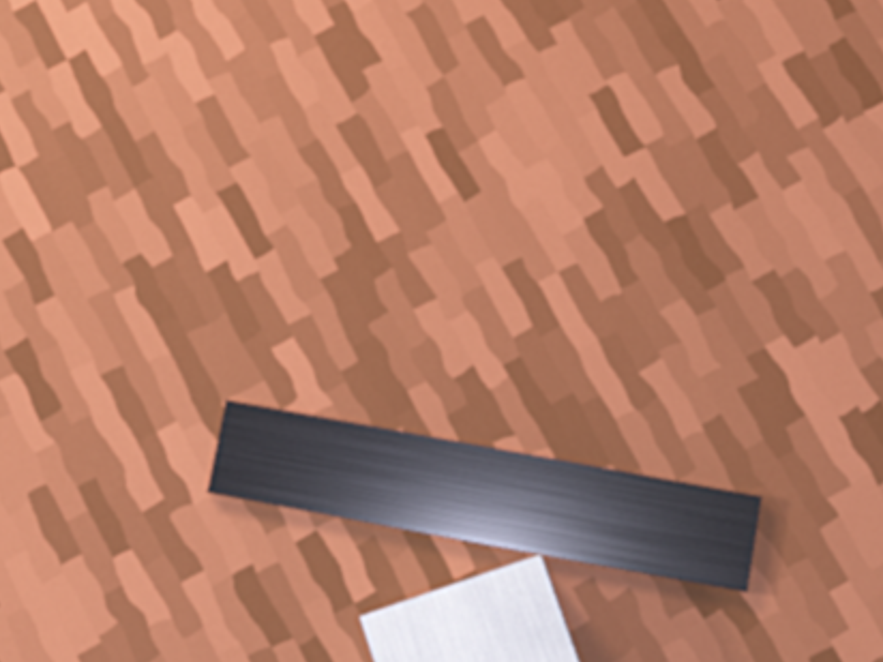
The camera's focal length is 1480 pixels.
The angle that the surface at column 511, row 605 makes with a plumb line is 90°.
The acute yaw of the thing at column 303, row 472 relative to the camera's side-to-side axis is 10°.
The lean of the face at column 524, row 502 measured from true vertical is 90°.
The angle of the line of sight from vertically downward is 11°.
